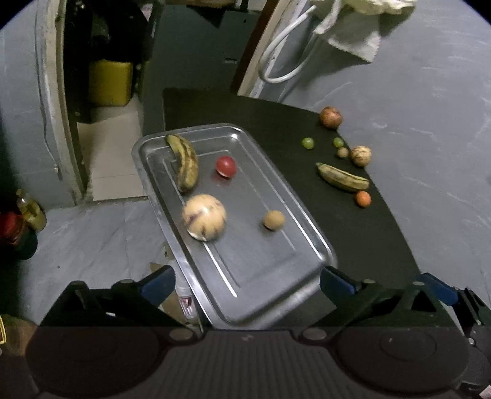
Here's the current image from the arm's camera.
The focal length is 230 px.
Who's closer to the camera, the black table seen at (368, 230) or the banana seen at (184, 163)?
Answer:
banana
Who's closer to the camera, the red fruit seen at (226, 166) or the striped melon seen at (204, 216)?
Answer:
striped melon
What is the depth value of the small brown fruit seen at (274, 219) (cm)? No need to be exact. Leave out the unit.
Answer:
30
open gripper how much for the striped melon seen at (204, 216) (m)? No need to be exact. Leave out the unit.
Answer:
0.05
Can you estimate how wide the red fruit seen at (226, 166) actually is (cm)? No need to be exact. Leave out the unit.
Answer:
3
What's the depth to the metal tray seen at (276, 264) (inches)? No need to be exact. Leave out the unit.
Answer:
12
